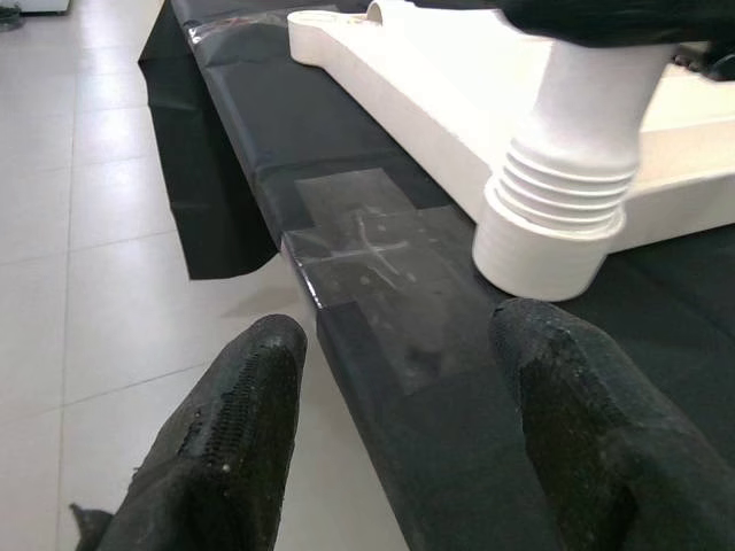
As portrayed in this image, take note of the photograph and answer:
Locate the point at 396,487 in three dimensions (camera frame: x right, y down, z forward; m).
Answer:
(0.008, 0.065, 0.142)

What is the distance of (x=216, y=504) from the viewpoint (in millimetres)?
59

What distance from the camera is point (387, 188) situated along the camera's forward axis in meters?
0.266

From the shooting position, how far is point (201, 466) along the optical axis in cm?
6.0

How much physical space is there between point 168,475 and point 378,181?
0.229 metres

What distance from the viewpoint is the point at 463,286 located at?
0.210 meters

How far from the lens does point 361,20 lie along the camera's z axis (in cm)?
41.8

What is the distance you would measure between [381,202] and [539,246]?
98mm

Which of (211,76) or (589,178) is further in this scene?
(211,76)

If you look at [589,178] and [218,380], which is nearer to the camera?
[218,380]

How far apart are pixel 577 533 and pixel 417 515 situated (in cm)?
7.9

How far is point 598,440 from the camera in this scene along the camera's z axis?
0.204 feet

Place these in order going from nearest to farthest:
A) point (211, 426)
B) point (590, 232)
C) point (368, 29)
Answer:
point (211, 426)
point (590, 232)
point (368, 29)

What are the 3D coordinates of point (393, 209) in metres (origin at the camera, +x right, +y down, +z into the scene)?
(0.012, -0.035, 0.252)

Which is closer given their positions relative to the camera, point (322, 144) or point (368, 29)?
point (322, 144)

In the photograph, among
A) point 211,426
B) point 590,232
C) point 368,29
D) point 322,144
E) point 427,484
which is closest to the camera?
point 211,426

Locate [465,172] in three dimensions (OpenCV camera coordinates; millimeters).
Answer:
(48, -52, 238)

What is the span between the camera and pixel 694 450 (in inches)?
2.22

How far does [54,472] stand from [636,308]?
2.958 ft

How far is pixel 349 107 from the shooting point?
1.130 feet

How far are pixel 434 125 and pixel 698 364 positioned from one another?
167 millimetres

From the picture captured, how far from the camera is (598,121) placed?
0.519ft

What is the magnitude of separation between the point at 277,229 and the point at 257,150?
2.85 inches
